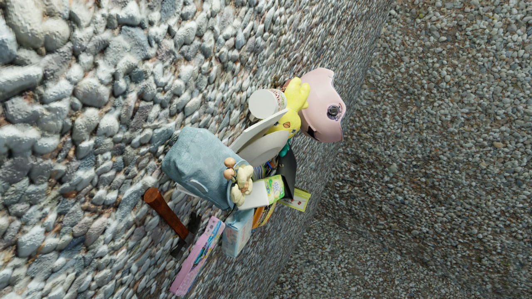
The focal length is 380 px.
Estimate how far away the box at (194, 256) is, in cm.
111.0
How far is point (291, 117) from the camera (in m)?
1.058
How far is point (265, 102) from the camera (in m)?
0.970
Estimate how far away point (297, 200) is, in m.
1.566
